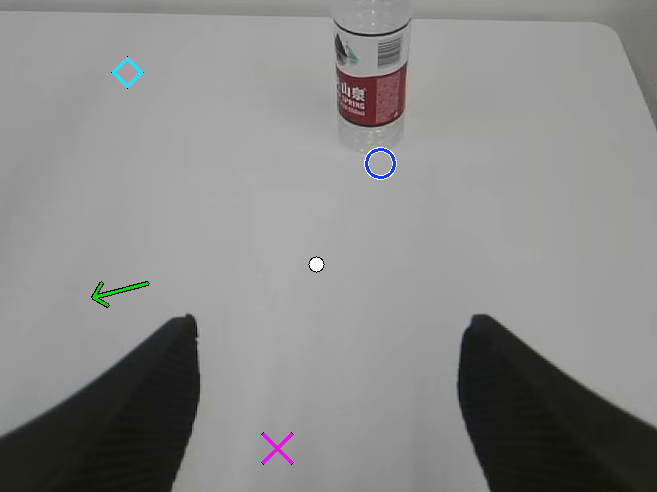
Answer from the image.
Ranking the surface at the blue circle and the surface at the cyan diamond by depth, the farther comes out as the surface at the cyan diamond.
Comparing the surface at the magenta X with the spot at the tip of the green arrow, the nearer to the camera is the surface at the magenta X.
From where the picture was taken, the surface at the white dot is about 40 cm away.
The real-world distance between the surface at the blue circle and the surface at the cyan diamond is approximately 32 cm.
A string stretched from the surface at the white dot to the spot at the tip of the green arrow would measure 17 cm.
